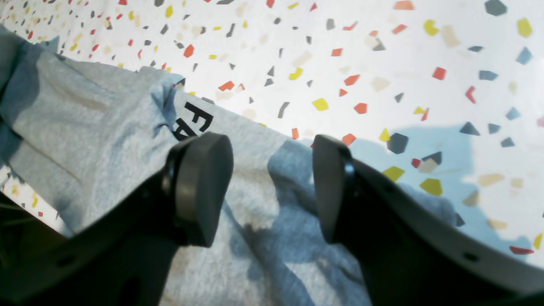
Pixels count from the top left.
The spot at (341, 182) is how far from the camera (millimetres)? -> 83 mm
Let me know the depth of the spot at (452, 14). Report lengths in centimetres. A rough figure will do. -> 17 cm
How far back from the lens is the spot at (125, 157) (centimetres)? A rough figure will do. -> 23 cm
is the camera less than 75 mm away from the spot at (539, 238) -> no
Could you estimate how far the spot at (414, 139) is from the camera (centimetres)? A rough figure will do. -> 17 cm
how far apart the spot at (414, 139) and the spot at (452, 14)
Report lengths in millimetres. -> 88 mm
